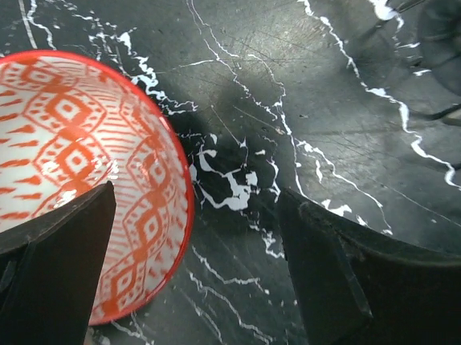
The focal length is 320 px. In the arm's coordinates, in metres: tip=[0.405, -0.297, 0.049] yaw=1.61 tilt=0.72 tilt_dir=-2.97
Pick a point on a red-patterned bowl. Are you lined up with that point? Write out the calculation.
Red-patterned bowl: at (46, 124)
Going straight down, the gripper lands at: (194, 194)
Gap right in the picture ≈ -0.080 m
Gap up in the picture ≈ 0.032 m
Picture right, in the arm's axes = (cos(yaw), sin(yaw)) = (cos(1.61), sin(1.61)) = (-0.039, 0.999)
Picture up, in the arm's axes = (-sin(yaw), cos(yaw)) = (-0.999, -0.039)
Move = gap right · picture right + gap up · picture up = -0.080 · (-0.039, 0.999) + 0.032 · (-0.999, -0.039) = (-0.029, -0.081) m
New position = tip + move = (0.405, -0.297) + (-0.029, -0.081) = (0.376, -0.378) m
Distance to move = √((-0.029)² + (-0.081)²) = 0.086 m
Lined up (within 0.02 m)? 0.086 ≥ 0.02, so no
